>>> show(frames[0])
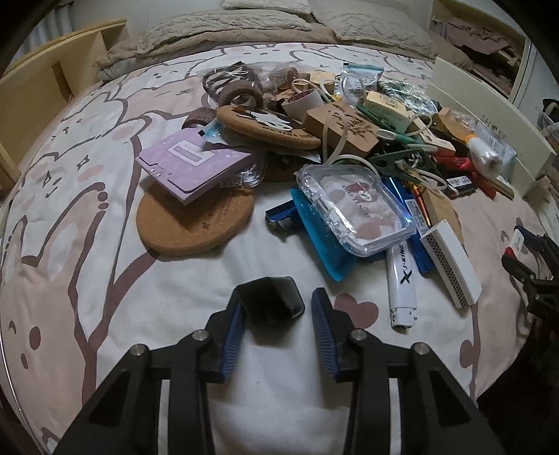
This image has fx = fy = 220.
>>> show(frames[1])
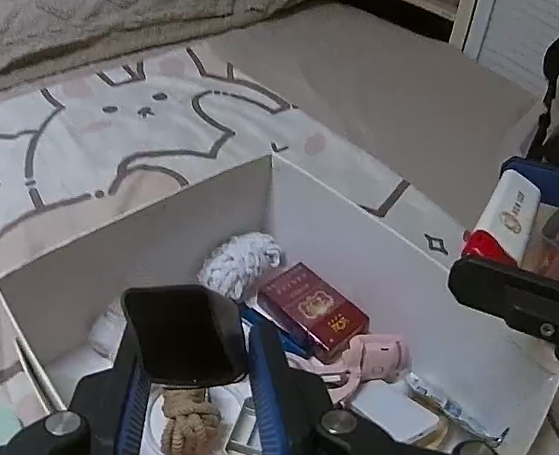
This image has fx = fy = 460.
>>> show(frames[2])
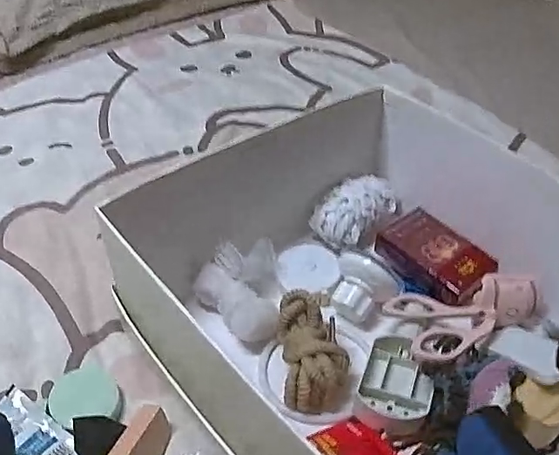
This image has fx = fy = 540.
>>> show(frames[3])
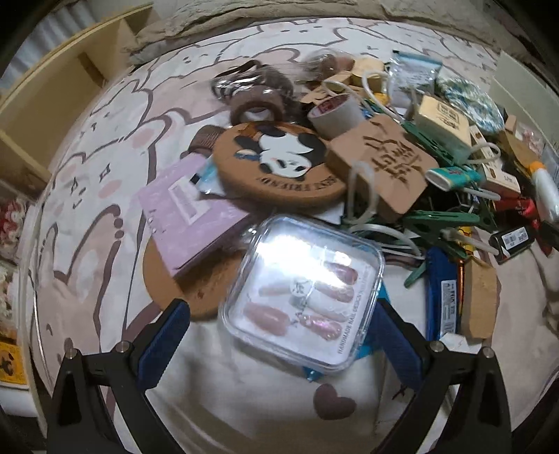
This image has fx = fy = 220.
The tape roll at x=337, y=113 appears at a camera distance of 5.4 inches.
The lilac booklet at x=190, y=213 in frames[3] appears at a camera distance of 5.3 inches.
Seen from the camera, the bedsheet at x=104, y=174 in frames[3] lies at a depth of 9.1 inches.
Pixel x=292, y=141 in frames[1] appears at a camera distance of 25.0 inches.
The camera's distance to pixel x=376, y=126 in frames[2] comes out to 17.9 inches.
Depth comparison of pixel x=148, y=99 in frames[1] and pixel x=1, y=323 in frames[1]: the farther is pixel x=148, y=99 in frames[1].
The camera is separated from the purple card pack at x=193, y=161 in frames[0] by 5.7 inches.
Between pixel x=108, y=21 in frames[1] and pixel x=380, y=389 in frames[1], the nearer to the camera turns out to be pixel x=380, y=389 in frames[1].
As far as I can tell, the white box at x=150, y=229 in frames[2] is 13.5 inches from the camera.
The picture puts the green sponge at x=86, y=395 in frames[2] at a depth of 12.9 inches.
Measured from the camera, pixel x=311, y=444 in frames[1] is 3.1 inches away.
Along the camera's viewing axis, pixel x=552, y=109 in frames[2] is 25.5 inches out.
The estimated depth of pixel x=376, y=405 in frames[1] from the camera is 13.0 inches.
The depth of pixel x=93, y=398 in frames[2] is 12.8 inches.
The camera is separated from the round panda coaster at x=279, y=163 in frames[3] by 5.0 inches.
